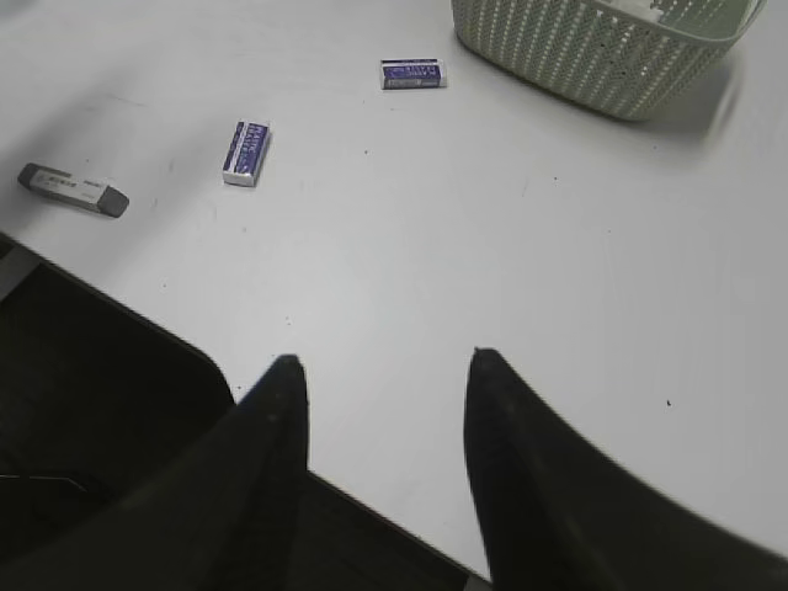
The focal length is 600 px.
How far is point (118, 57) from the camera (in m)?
0.427
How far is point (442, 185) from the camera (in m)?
0.401
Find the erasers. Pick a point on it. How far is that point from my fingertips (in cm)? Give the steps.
Where the fingertips would meet: at (390, 400), depth ~ 12.1 cm
Erasers: at (75, 190), depth ~ 35.8 cm
Ahead = object depth - fingertip depth = 35.8 - 12.1 = 23.7 cm
Right of the fingertips ~ -18.8 cm
Down from the fingertips ~ -7.4 cm
Distance = sqrt(ahead**2 + right**2 + down**2) = sqrt(23.7**2 + (-18.8)**2 + (-7.4)**2) = 31.1 cm
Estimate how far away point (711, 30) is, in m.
0.454
